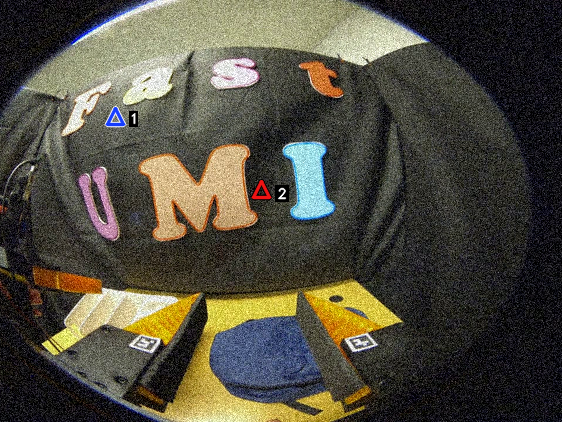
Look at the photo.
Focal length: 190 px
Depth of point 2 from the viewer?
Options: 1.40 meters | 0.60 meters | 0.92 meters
0.60 meters
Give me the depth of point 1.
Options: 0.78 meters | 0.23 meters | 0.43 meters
0.43 meters
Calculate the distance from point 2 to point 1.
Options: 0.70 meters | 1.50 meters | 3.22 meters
0.70 meters
